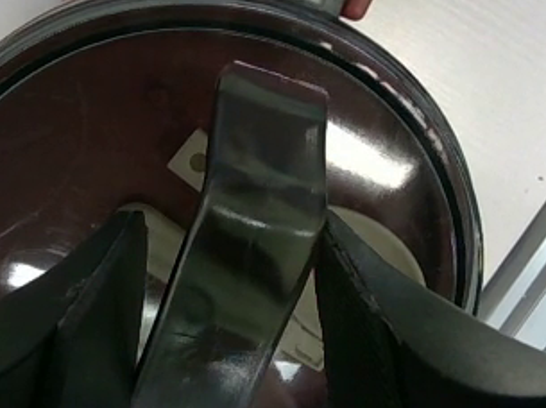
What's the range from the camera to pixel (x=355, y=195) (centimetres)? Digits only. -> 16.7
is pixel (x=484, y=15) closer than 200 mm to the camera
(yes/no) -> no
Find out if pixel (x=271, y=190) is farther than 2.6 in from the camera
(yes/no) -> yes
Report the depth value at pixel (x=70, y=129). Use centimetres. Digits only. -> 15.8
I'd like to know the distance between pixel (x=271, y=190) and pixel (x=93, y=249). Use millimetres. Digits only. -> 33
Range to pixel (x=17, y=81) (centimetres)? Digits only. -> 14.8
